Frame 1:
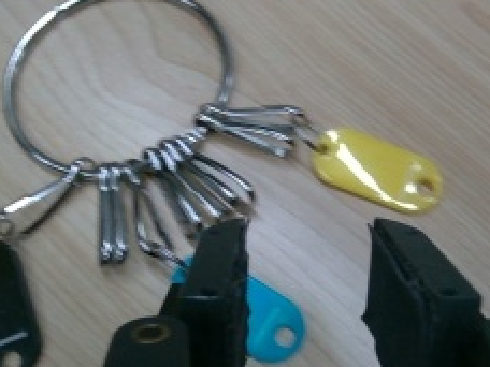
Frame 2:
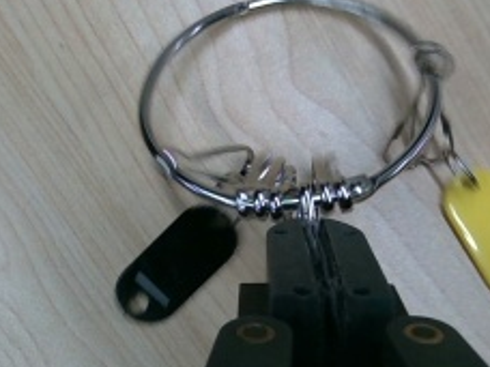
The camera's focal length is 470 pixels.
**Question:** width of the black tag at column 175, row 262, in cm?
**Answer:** 2.2

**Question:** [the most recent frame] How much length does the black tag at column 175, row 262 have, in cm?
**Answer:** 4.7

